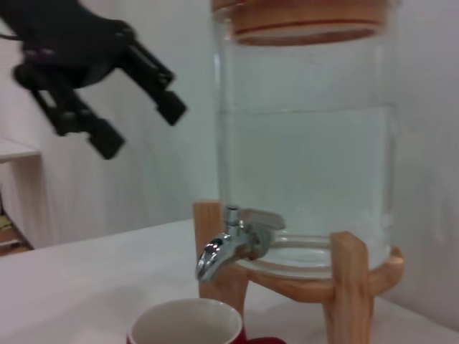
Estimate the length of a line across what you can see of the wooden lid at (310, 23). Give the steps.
Actual span: about 11.8 cm
Edges: (229, 23), (385, 23)
Span in the image = 385 - 229 = 156 px
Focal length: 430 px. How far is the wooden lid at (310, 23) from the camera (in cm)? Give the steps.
Distance = focal length * actual span / span in the image = 430 * 11.8 / 156 = 32.5 cm
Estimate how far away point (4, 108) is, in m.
2.308
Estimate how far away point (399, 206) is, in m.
0.515
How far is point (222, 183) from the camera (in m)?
0.387
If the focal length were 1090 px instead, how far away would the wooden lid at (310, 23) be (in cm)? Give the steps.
Distance = focal length * actual span / span in the image = 1090 * 11.8 / 156 = 82.4 cm
